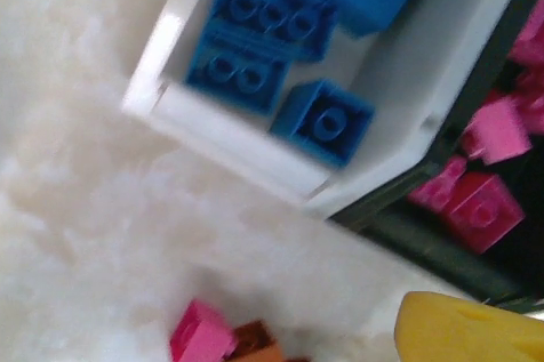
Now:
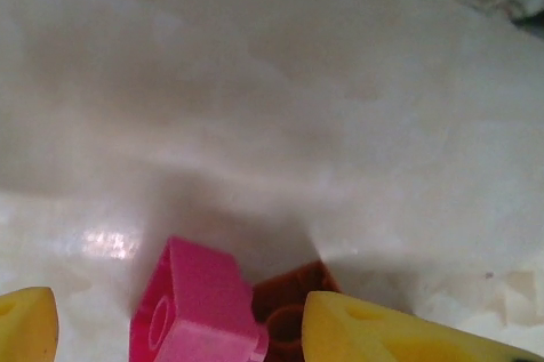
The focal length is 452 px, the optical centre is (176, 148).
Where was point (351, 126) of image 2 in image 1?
[275, 253]
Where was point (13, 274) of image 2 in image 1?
[117, 309]
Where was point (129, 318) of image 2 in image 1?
[167, 340]
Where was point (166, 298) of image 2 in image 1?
[191, 324]
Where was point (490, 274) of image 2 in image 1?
[342, 336]
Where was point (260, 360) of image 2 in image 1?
[232, 348]
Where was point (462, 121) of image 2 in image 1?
[322, 256]
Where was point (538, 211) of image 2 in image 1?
[361, 304]
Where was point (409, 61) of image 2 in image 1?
[299, 228]
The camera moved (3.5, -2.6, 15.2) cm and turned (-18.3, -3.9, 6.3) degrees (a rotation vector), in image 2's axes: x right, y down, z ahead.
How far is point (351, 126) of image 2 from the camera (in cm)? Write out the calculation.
In image 1: (275, 253)
Lens distortion: small
With the camera's turn undone = (275, 253) rotated by (18.3, 3.9, -6.3) degrees = (309, 94)
Shift in x = 309 - 351 = -42 px
Pixels from centre = 309 - 176 = 133 px
Depth = (focal length * move right - pixels from centre * move ahead) / shift = (452 * 3.5 - 133 * 15.2) / (-42) = (1582 - 2021.6) / (-42) = -439.6 / (-42) = 10.5 cm
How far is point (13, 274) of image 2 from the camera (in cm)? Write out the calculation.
In image 1: (117, 309)
Lens distortion: small
With the camera's turn undone = (117, 309) rotated by (18.3, 3.9, -6.3) degrees = (160, 162)
Shift in x = 160 - 13 = 147 px
Pixels from centre = 160 - 176 = -16 px
Depth = (focal length * move right - pixels from centre * move ahead) / shift = (452 * 3.5 - (-16) * 15.2) / 147 = (1582 - (-243.2)) / 147 = 1825.2 / 147 = 12.4 cm
